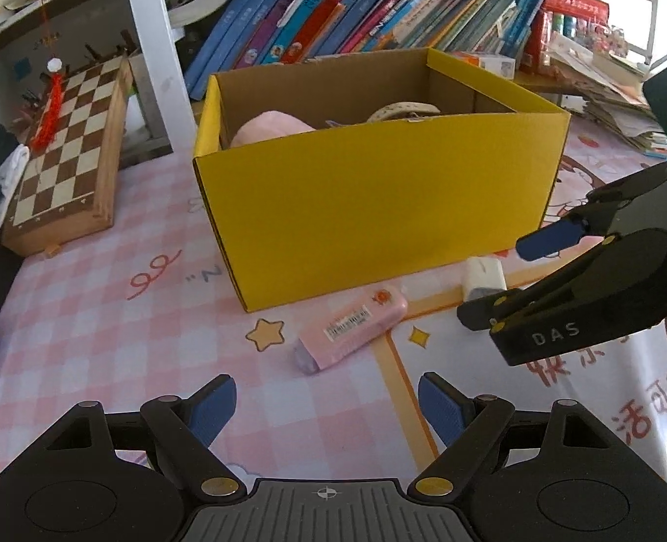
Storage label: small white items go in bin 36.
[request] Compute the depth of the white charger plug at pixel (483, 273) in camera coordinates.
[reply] 0.220 metres
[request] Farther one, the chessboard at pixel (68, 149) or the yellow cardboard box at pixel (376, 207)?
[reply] the chessboard
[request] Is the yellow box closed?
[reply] No, its top is open.
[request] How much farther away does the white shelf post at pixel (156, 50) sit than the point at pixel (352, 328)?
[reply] 0.150 metres
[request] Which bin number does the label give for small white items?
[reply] The label says they go in bin 36.
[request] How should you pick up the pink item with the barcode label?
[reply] Grip it gently across its narrow width.
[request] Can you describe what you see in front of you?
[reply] I see a table with a pink checked covering, and on it an open yellow box with a few things inside. Some small items lie in front of the box, and a second gripper reaches in from the right. Behind are a row of books, a checkered wooden board and some stacked papers.
